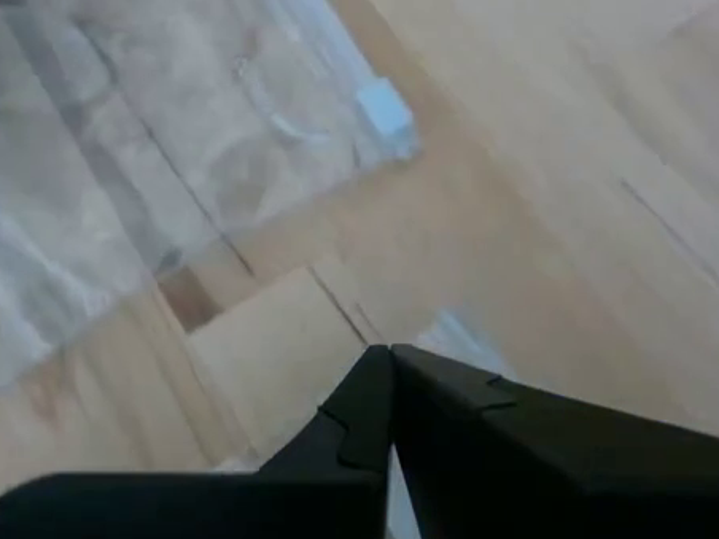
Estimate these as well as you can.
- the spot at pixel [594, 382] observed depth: 12.1 cm
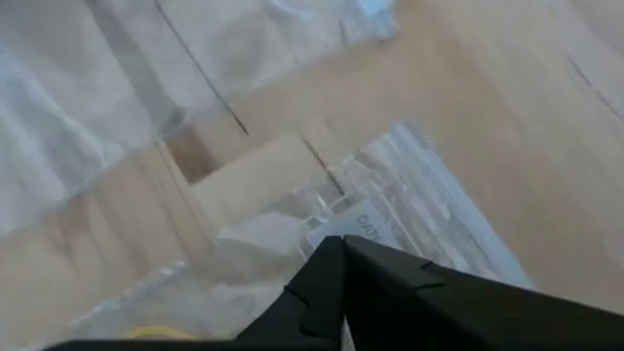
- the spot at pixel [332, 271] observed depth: 8.2 cm
